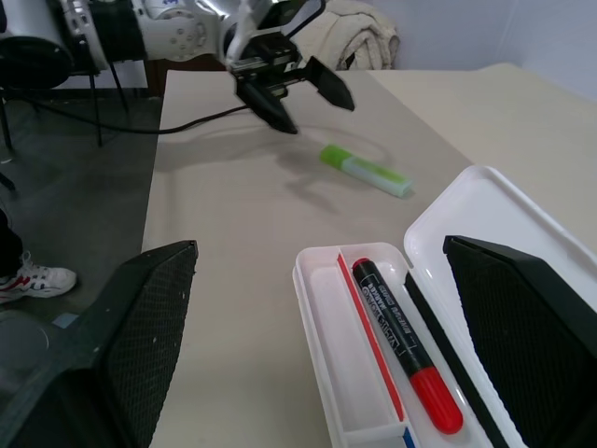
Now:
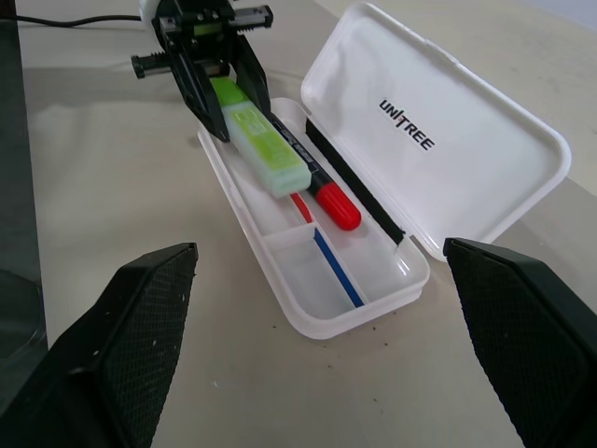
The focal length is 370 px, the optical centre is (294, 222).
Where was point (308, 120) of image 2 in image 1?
[409, 274]
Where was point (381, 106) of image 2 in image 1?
hidden
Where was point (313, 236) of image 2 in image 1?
[402, 435]
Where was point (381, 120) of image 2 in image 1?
hidden
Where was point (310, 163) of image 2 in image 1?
[407, 335]
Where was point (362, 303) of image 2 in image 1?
out of view
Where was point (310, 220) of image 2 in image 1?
[401, 416]
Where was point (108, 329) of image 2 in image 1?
on the gripper
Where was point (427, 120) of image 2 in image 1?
hidden
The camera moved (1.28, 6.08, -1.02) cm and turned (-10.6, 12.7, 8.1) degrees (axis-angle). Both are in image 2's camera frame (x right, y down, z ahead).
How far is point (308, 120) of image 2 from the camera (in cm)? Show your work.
In image 1: (409, 274)
Lens distortion: small
Corrected for the turn = (409, 274) rotated by (10.6, -12.7, -8.1) degrees = (324, 194)
Shift in y = 194 - 120 = 74 px
Pixels from centre = 194 - 222 = -28 px
Depth = (focal length * move down - pixels from centre * move ahead) / shift = (370 * 6.08 - (-28) * (-1.02)) / 74 = (2249.6 - 28.56) / 74 = 2221.04 / 74 = 30.0 cm
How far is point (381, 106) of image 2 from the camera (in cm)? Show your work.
In image 1: hidden, so can't triangulate
Depth ≈ 25.8 cm
